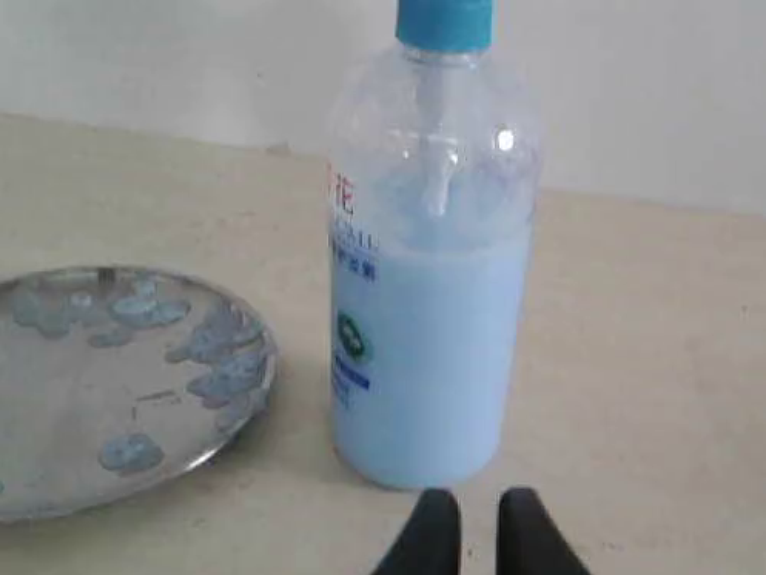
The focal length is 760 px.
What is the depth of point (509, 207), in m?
0.28
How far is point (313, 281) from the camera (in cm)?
50.6
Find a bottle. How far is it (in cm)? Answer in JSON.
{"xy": [435, 130], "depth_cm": 26.4}
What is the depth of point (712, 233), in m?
0.62
